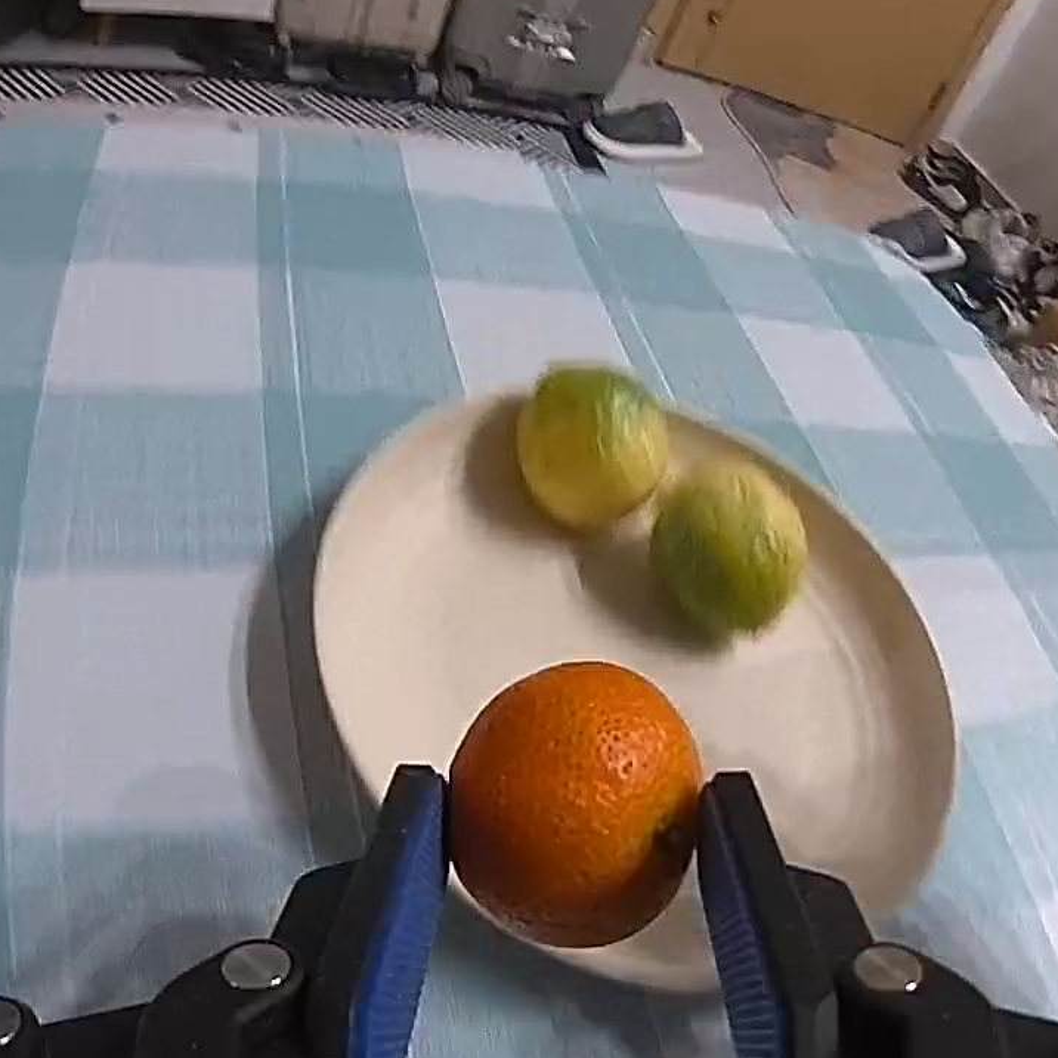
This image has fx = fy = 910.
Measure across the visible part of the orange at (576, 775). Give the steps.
Actual size ≈ 4.3 cm
Endpoints: (542, 944), (599, 663)
Apparent size = √((599 - 542)² + (944 - 663)²) = 287 px
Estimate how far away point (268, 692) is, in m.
0.27
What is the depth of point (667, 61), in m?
2.35
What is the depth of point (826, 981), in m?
0.08
